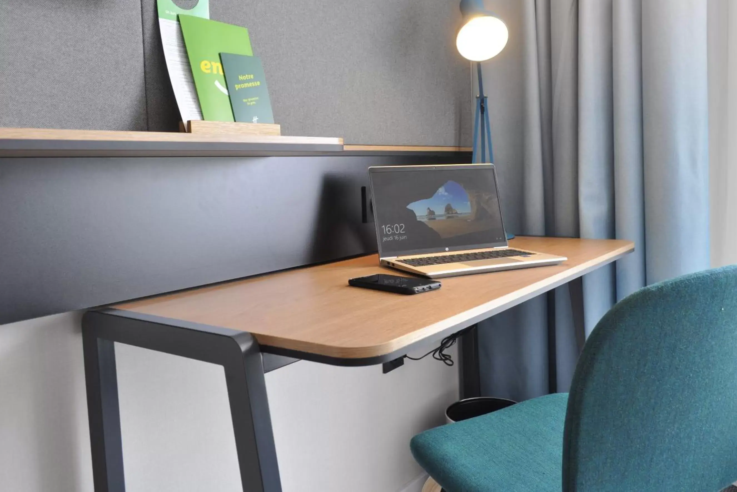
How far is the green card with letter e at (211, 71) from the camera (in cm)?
113.8
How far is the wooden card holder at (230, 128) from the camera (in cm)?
106.6
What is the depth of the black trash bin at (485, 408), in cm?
189.5
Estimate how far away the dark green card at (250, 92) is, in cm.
119.2
